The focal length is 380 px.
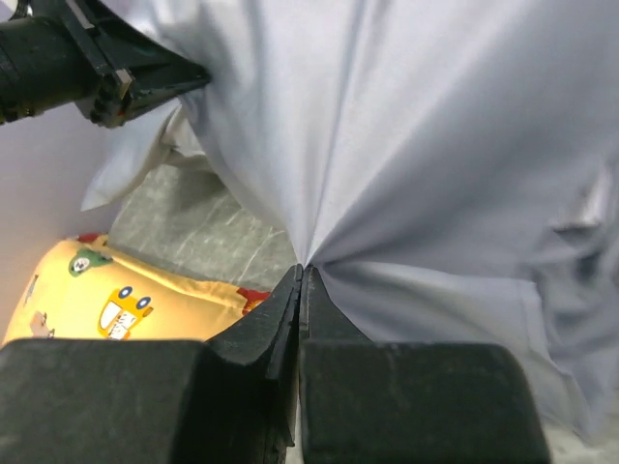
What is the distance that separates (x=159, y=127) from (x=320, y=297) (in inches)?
12.19

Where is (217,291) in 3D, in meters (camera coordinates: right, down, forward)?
(-0.113, 0.069, 0.428)

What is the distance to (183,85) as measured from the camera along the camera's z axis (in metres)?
0.31

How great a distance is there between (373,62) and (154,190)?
571 mm

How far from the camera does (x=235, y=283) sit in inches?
18.76

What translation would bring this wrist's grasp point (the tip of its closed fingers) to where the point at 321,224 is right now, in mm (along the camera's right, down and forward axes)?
(7, -21, 13)

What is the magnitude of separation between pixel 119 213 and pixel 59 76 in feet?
1.65

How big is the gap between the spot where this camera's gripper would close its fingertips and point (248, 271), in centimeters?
33.5

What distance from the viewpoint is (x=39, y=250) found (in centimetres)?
62.9

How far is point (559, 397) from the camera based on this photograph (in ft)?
0.80

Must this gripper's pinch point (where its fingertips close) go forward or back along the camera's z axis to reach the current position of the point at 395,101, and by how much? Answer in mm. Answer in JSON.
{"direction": "forward", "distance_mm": 35}

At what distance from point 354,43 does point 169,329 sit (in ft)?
1.06

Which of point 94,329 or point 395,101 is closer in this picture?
point 395,101

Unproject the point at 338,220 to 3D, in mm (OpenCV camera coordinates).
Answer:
(9, -4, 162)

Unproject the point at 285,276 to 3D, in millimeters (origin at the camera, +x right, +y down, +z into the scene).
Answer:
(-11, 16, 133)

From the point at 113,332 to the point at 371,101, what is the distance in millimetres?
378

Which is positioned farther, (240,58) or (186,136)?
(186,136)

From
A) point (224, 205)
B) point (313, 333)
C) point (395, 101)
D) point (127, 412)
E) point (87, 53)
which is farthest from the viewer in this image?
point (224, 205)

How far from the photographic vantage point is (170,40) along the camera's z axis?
32.9 cm

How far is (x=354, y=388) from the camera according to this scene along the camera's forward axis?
0.03 m

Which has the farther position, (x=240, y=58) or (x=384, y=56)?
(x=240, y=58)

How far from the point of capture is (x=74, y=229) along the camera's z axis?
2.188 ft

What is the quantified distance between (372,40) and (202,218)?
0.43 m

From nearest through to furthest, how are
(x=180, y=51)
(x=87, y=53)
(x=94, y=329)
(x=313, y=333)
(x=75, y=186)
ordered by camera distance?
(x=313, y=333)
(x=87, y=53)
(x=180, y=51)
(x=94, y=329)
(x=75, y=186)

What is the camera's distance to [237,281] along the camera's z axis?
1.559ft

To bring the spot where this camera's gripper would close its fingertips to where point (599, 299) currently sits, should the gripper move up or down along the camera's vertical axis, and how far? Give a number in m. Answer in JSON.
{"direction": "down", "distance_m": 0.026}

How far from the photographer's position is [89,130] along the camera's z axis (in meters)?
0.67
